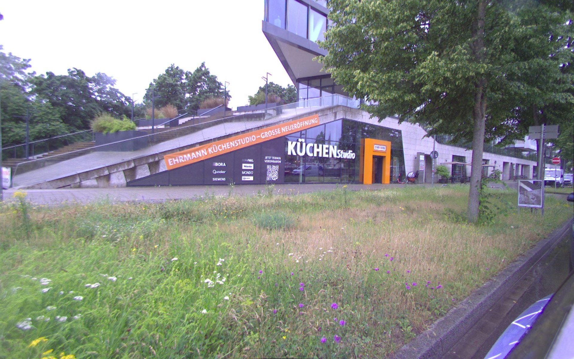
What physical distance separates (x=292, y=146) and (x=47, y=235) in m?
17.5

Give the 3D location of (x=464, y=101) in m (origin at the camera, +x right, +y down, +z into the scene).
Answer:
(4.61, -1.82, 7.56)

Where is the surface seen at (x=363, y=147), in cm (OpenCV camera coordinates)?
(734, -252, 2700)

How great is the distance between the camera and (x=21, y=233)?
15.3 ft

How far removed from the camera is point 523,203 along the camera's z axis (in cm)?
997

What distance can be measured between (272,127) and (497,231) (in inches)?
612

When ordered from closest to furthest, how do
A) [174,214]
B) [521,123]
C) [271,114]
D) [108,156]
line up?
[174,214] → [108,156] → [521,123] → [271,114]

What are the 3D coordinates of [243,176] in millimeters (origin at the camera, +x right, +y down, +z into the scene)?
(-2580, 33, 19135)

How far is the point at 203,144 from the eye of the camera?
1741cm

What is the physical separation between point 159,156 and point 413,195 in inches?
514

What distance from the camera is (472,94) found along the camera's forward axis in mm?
7331

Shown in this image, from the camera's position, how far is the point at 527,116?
48.4 ft

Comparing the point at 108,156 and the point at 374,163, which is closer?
the point at 108,156

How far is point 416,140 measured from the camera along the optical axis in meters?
33.5

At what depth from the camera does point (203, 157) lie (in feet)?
57.2

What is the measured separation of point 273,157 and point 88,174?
35.3ft

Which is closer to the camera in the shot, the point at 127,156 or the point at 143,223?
the point at 143,223

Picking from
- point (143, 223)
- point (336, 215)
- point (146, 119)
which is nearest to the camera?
point (143, 223)

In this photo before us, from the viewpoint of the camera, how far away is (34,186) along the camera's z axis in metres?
12.9

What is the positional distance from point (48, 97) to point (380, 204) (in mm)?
38727

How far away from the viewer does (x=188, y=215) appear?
653cm

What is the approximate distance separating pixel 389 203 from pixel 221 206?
6.00m

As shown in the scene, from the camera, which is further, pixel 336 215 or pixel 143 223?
pixel 336 215
